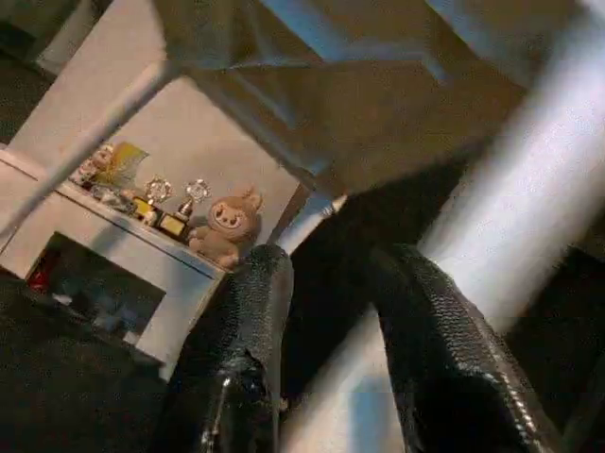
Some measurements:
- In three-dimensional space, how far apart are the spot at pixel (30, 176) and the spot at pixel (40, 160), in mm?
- 402 millimetres
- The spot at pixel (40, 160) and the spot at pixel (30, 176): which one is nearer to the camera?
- the spot at pixel (30, 176)
